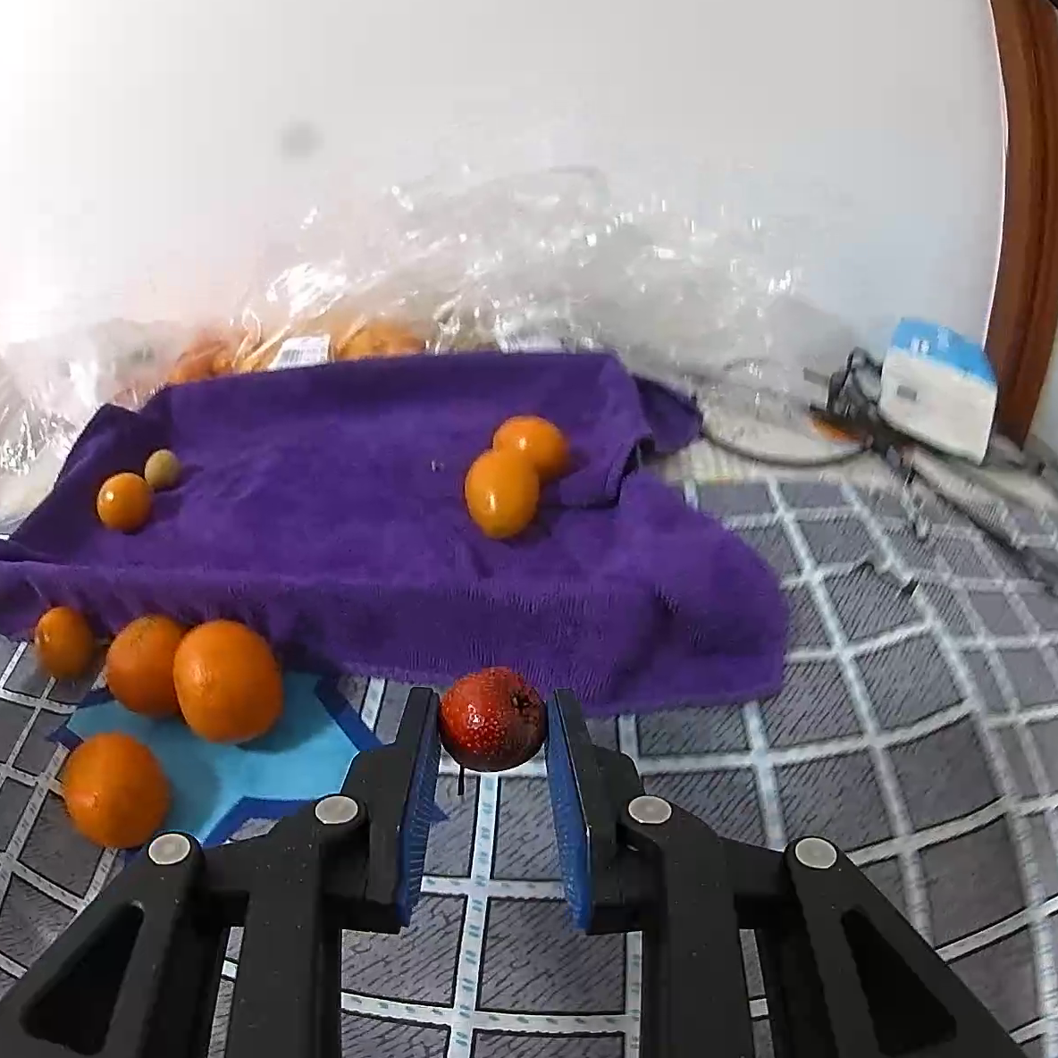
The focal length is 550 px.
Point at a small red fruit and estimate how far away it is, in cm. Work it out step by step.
Position in the image: (493, 713)
Endpoints: (492, 667), (492, 771)
Span in the image = 771 - 667 = 104 px
Physical span: about 2.2 cm
Distance = focal length * physical span / span in the image = 550 * 2.2 / 104 = 11.6 cm
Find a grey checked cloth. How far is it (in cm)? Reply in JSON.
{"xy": [936, 733], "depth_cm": 13.5}
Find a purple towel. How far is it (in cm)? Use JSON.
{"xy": [314, 519], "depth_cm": 25.6}
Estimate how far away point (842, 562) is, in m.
0.201
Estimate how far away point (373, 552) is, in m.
0.234
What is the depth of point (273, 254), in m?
0.377
